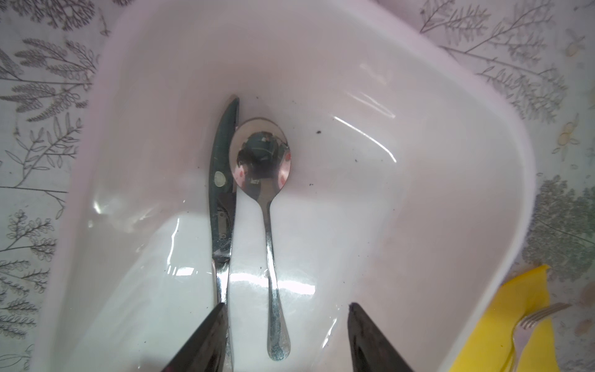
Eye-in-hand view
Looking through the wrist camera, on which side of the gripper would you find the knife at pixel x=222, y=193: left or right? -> left
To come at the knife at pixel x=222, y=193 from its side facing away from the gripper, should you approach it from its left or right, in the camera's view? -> left
